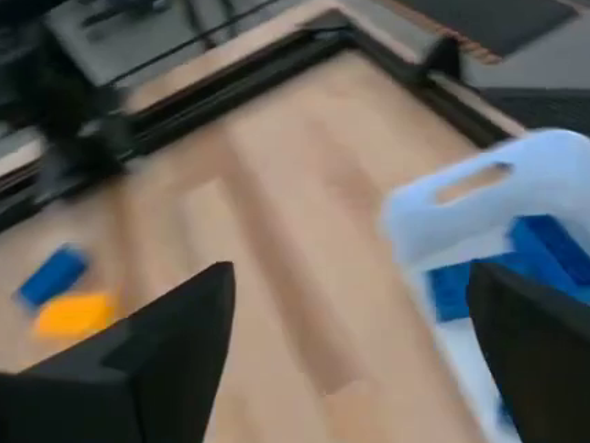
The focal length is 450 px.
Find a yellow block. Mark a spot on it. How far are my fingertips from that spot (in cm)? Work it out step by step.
Where the fingertips would meet: pixel (352, 278), depth ≈ 10.9 cm
Yellow block: pixel (76, 314), depth ≈ 38.7 cm
Forward = object depth − fingertip depth = 38.7 − 10.9 = 27.8 cm
Right of the fingertips ≈ -21.4 cm
Down from the fingertips ≈ 7.9 cm
Straight-line distance = √(forward² + right² + down²) = √(27.8² + (-21.4)² + 7.9²) = 36.0 cm
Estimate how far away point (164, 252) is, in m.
0.428
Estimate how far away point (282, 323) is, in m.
0.342
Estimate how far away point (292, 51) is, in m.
0.573
